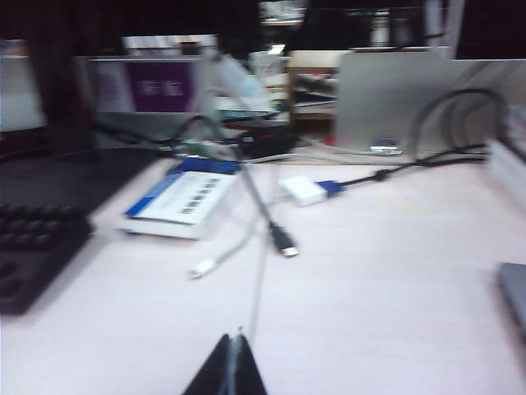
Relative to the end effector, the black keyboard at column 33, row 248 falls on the left.
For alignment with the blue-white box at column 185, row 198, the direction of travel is left.
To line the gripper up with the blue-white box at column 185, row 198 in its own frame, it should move 10.1 cm to the left and 14.9 cm down.
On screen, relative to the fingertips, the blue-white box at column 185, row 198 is higher.
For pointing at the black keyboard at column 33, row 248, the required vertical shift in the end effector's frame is down.
